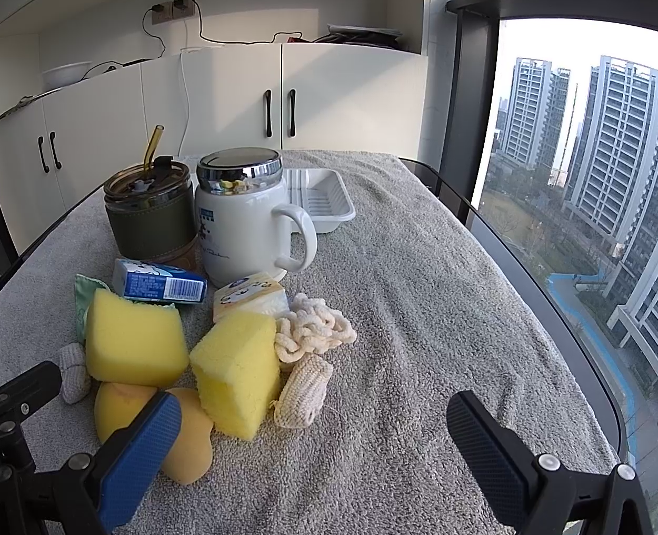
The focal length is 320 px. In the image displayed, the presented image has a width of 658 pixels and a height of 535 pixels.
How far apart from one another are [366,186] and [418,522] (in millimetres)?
506

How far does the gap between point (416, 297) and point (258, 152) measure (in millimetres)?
201

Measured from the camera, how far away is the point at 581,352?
25.5 cm

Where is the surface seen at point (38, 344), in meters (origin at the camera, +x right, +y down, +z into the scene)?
(-0.290, 0.067, 0.217)

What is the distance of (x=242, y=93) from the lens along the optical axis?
737 mm

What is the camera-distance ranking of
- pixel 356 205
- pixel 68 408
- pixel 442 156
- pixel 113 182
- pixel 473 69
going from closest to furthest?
pixel 68 408
pixel 113 182
pixel 356 205
pixel 473 69
pixel 442 156

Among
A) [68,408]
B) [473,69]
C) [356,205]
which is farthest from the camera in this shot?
[473,69]

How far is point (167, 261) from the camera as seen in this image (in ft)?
0.908

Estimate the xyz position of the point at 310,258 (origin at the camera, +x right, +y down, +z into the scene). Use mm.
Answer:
(-16, -7, 277)

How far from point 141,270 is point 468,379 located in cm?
27.1

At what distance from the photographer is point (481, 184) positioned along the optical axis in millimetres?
851

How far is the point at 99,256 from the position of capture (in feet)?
1.132

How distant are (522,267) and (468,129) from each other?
547 mm

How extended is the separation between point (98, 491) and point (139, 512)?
0.133 meters

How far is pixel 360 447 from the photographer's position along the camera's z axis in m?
0.179

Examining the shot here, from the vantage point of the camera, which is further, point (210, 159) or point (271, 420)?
point (210, 159)

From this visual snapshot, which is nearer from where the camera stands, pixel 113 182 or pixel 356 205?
pixel 113 182

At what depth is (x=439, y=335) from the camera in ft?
0.873

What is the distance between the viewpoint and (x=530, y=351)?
0.248 m

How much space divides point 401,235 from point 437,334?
0.175 m

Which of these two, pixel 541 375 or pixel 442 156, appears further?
pixel 442 156

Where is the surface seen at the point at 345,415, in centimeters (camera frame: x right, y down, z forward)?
(1.1, 9.7, 19.7)

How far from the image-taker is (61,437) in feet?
0.488
